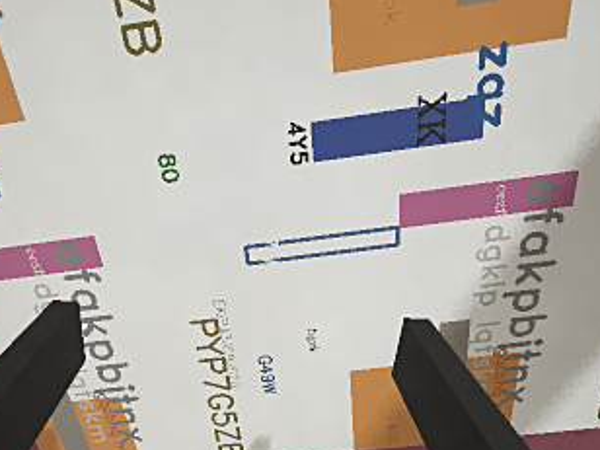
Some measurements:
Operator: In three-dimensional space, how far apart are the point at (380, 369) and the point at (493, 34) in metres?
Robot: 0.130
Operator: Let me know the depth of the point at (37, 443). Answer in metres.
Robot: 0.180
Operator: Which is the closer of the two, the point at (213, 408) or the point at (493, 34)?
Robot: point at (493, 34)
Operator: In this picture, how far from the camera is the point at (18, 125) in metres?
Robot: 0.139
